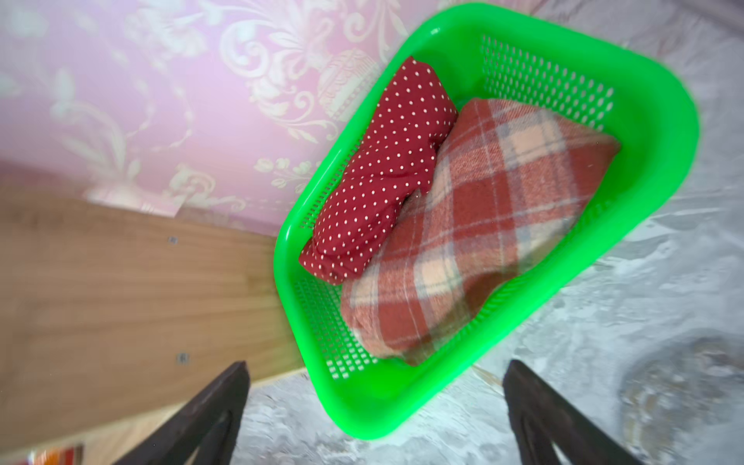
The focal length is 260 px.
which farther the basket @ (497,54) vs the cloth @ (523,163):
the basket
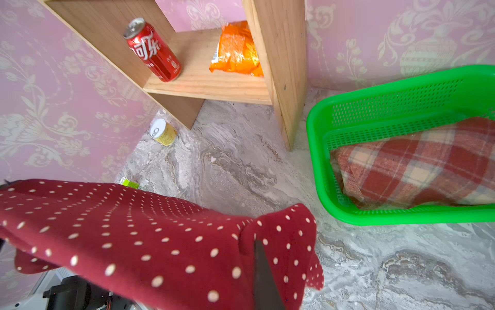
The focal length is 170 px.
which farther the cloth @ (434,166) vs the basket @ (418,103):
the basket
